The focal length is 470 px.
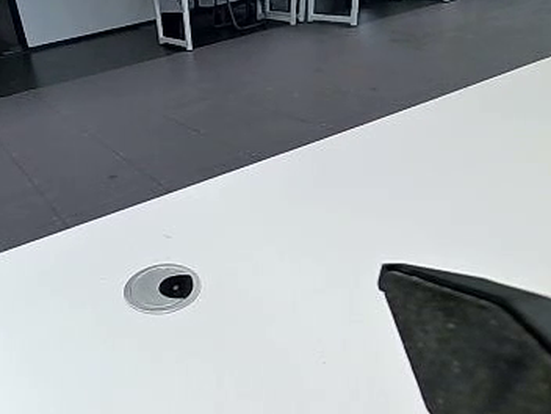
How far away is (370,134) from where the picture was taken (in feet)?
2.037

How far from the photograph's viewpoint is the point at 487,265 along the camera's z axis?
0.381 meters

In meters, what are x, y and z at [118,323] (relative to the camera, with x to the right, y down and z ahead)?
(-0.110, 0.082, 0.316)

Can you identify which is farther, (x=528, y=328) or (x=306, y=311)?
(x=306, y=311)

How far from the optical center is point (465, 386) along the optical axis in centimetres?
7.5

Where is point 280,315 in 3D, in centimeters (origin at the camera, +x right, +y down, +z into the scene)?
(0.4, 7.5, 32.8)

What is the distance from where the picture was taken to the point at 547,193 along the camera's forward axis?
477mm

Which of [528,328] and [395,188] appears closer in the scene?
[528,328]

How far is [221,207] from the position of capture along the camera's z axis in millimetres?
466

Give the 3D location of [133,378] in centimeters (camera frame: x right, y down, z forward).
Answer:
(-8.6, 10.5, 27.2)

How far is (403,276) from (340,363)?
0.217m

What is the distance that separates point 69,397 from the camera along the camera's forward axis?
0.257 metres

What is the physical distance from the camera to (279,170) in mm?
543

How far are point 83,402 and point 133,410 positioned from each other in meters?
0.032

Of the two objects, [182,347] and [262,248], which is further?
[262,248]

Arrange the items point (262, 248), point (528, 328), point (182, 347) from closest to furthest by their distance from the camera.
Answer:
1. point (528, 328)
2. point (182, 347)
3. point (262, 248)

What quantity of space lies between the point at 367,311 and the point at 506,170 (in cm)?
26.5

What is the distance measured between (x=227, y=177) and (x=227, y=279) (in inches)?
7.40

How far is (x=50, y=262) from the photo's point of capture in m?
0.383

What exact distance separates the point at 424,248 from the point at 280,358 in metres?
0.167

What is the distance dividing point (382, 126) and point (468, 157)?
0.122m

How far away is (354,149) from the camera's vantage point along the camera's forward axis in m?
0.582

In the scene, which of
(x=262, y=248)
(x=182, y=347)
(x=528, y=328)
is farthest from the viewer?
(x=262, y=248)
